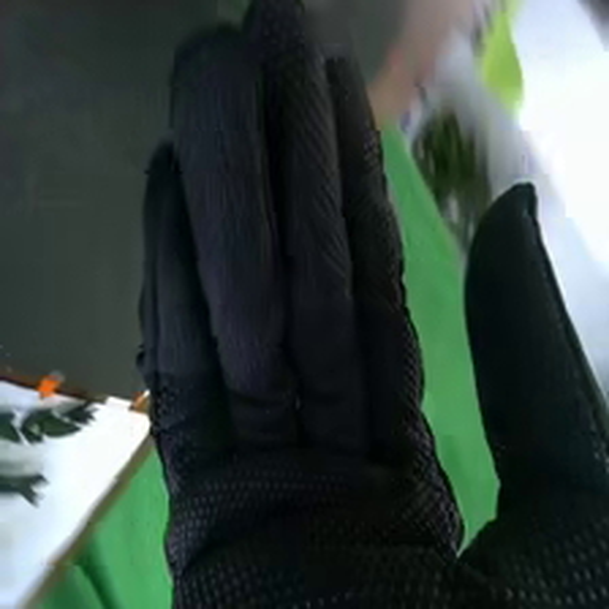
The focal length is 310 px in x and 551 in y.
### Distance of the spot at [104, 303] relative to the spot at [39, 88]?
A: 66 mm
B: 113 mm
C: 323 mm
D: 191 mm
B: 113 mm

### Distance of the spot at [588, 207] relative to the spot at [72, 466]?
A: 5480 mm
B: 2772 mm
B: 2772 mm

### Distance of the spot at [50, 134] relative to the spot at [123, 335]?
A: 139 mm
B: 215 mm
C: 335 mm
A: 139 mm

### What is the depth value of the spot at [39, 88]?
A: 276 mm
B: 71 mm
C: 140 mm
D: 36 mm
C: 140 mm

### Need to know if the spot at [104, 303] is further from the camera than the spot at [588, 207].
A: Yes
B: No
B: No

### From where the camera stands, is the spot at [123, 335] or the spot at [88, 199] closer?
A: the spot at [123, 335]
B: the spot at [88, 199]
B: the spot at [88, 199]

